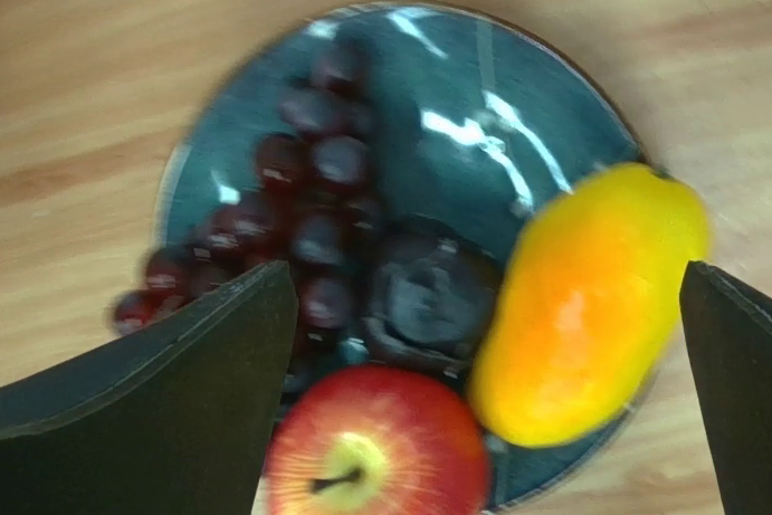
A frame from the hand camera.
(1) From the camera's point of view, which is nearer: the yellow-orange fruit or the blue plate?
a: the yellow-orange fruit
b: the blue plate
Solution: a
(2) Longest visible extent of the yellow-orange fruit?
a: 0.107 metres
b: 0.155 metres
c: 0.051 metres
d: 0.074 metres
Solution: a
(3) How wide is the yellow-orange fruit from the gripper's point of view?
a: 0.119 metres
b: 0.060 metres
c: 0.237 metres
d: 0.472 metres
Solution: b
